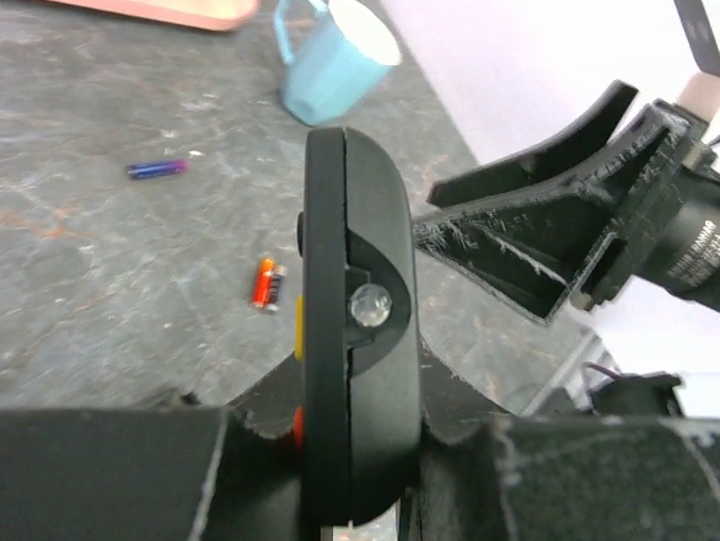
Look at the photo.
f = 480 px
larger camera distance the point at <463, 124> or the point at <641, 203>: point at <463, 124>
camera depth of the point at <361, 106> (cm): 60.8
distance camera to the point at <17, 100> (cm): 32.2
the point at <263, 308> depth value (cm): 36.9
